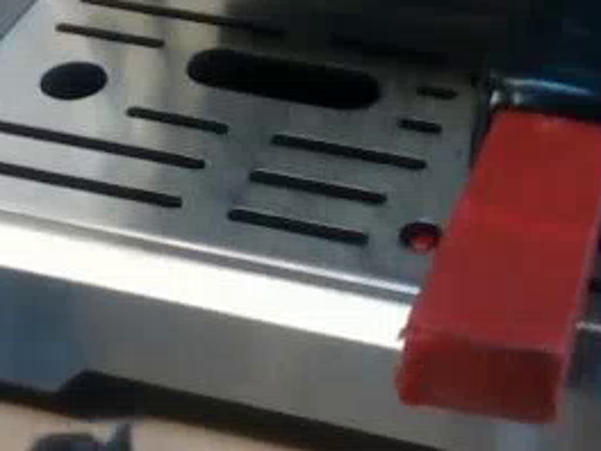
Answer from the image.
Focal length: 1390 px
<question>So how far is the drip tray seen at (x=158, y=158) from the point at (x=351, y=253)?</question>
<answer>around 6.5 cm</answer>
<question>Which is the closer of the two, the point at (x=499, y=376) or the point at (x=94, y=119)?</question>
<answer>the point at (x=499, y=376)</answer>
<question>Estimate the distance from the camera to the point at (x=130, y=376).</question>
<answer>around 35.3 cm</answer>
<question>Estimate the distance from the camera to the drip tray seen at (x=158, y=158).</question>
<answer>around 37.1 cm</answer>
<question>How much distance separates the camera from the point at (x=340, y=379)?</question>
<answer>around 33.1 cm</answer>
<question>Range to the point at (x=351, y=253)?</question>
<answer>around 33.7 cm</answer>
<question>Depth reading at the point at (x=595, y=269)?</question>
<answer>around 32.9 cm</answer>
